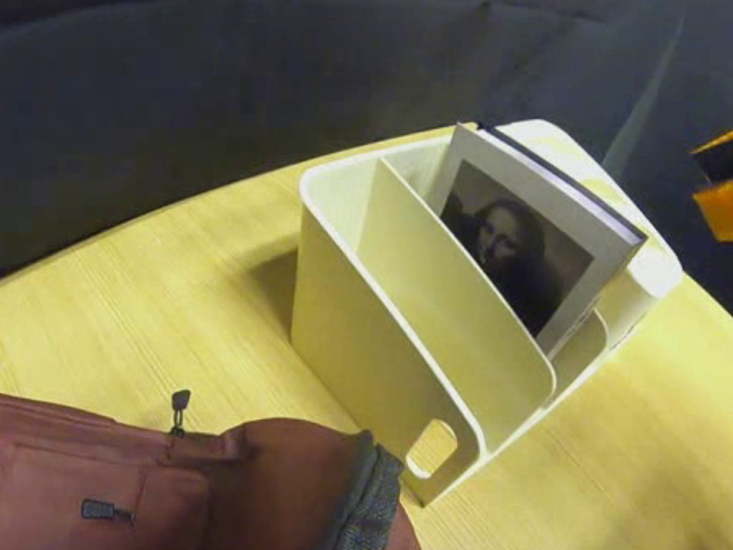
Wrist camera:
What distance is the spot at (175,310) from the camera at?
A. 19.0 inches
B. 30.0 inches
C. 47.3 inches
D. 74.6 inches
A
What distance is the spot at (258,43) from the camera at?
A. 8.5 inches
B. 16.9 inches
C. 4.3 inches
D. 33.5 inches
B
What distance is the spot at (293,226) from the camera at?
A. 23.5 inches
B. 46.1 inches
A
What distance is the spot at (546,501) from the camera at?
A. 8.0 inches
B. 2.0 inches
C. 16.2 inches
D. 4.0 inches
C
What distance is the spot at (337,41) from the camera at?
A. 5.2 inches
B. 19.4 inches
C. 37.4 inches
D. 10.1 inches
B
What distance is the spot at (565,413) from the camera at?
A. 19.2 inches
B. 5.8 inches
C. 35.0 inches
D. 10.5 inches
A
